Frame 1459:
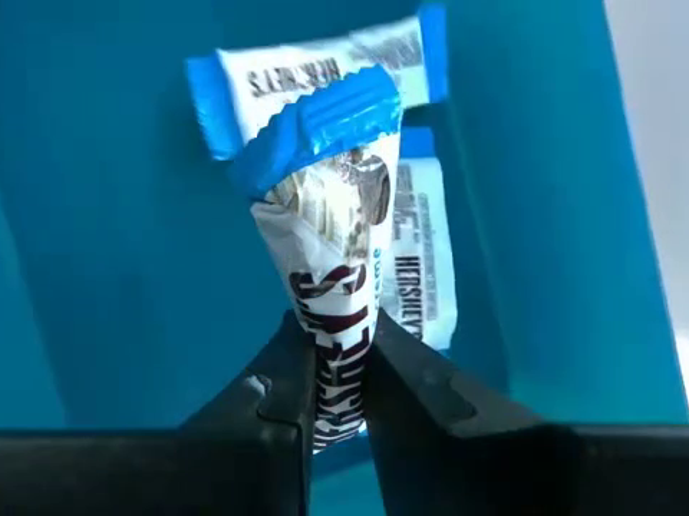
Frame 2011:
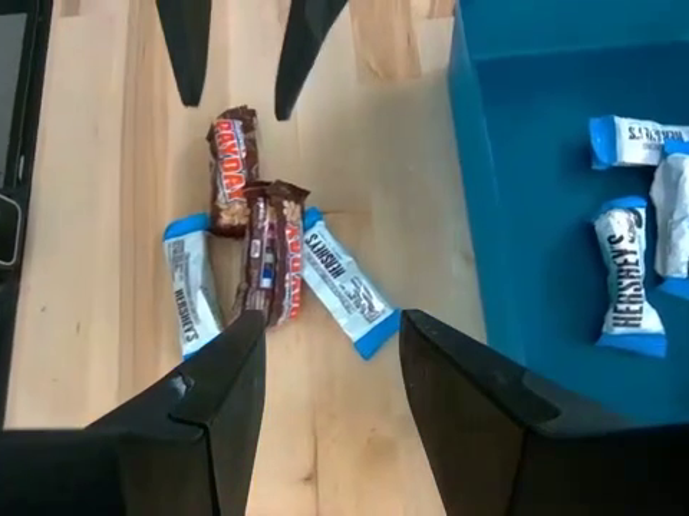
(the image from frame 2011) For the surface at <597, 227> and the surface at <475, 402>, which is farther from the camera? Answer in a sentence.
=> The surface at <597, 227> sits farther back.
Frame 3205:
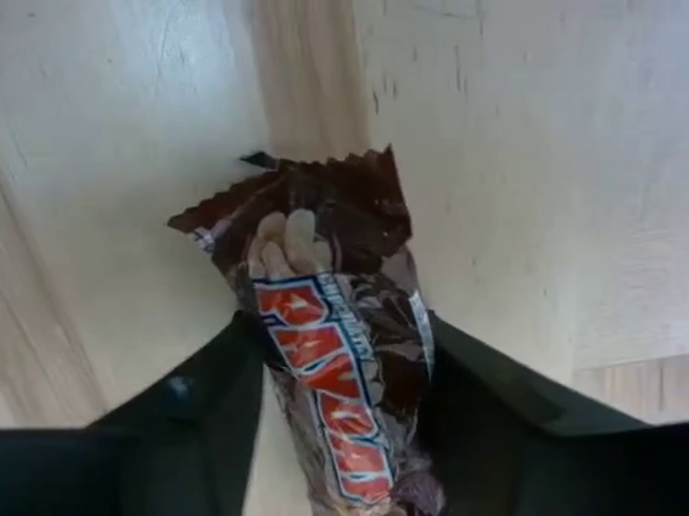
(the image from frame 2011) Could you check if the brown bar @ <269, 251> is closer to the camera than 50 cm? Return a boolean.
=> true
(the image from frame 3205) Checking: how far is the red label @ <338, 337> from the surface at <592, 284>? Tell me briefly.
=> Best guess: 6.9 cm.
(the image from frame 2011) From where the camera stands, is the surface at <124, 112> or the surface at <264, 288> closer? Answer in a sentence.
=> The surface at <264, 288> is closer.
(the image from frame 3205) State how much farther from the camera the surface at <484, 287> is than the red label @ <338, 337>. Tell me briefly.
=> Around 3.1 cm deeper.
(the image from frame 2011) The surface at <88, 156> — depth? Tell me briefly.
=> Roughly 30.6 cm from the viewpoint.
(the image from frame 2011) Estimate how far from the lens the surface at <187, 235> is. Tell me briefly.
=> Looks like 27.6 cm.
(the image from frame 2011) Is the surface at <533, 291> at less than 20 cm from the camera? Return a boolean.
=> false
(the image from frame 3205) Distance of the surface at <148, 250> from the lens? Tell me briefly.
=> About 10.0 cm from the camera.
